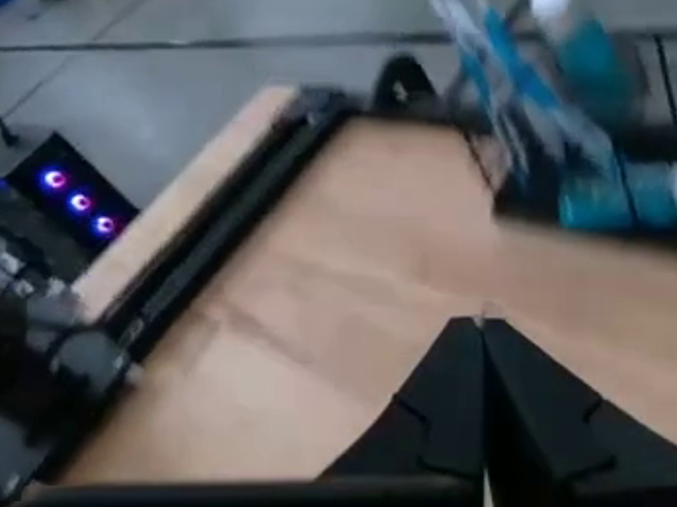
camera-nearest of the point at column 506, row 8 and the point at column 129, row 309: point at column 129, row 309
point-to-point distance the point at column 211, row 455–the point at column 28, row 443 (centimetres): 17.0
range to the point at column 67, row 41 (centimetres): 508.9
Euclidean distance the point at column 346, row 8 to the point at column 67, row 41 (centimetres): 296.9
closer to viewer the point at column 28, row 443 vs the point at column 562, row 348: point at column 562, row 348
